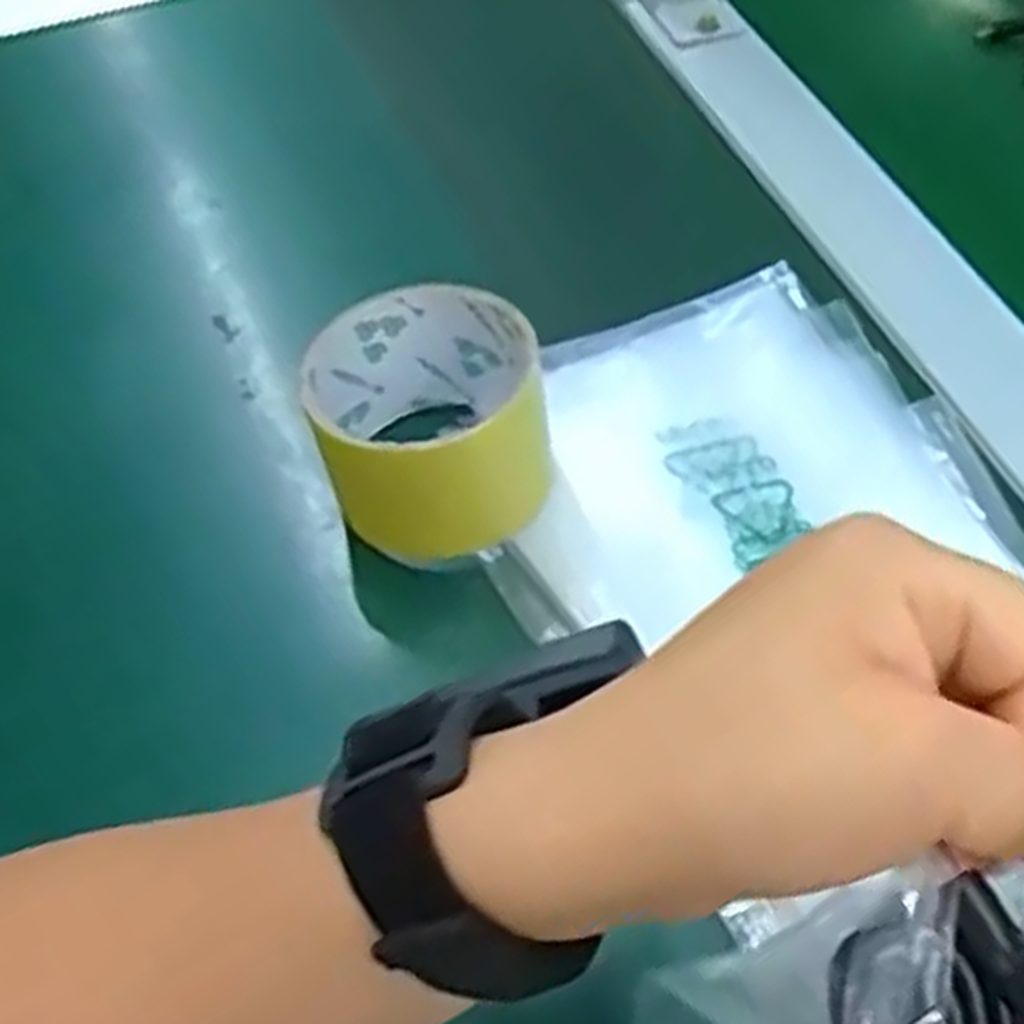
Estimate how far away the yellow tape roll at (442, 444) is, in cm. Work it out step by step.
Opposite edges: (426, 284), (426, 570)
Real size ≈ 10.2 cm
Apparent size = 570 − 284 = 286 px
Focal length ≈ 1280 px
Depth = focal length × real size ÷ apparent size = 1280 × 10.2 ÷ 286 = 45.7 cm
